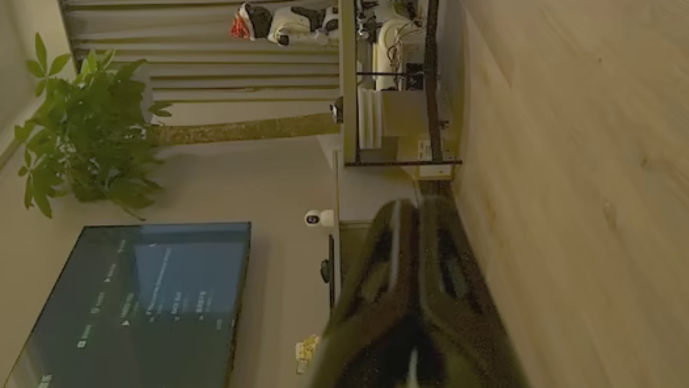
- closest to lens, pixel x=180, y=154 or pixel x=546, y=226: pixel x=546, y=226
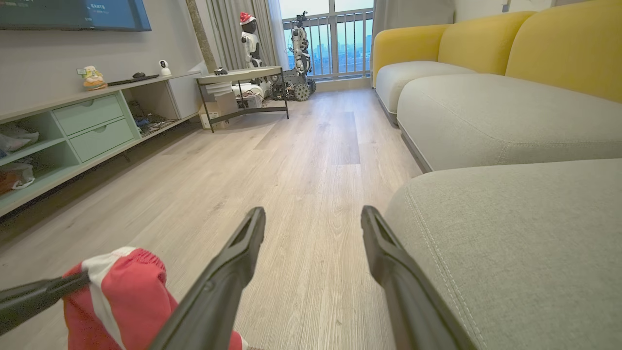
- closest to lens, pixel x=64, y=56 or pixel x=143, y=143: pixel x=64, y=56
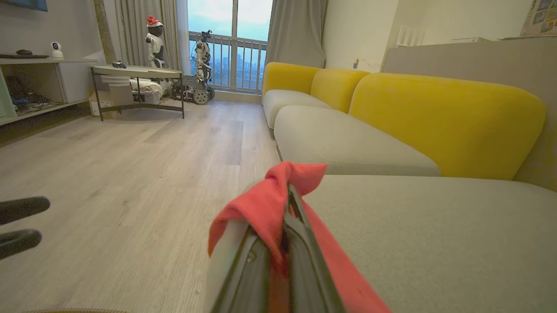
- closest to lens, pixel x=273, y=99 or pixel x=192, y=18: pixel x=273, y=99
